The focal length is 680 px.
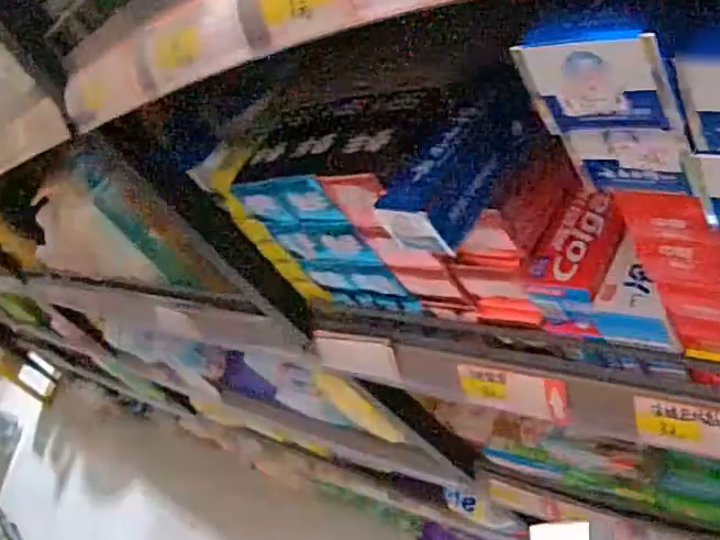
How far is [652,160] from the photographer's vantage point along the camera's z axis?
8.08 inches

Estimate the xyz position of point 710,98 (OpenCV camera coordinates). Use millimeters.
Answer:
(95, -52, 169)

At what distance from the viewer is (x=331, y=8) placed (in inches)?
9.30

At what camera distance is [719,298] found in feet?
0.964

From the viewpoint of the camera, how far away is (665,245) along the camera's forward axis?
0.942 ft

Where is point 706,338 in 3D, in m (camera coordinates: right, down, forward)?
(0.188, 0.035, 0.333)

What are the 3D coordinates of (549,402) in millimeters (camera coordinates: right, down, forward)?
(131, 92, 449)

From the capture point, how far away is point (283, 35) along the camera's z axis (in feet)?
0.857

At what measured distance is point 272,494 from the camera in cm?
182.7

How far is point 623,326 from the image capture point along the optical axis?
374 mm

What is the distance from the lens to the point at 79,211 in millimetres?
814

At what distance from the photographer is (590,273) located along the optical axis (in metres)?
0.379
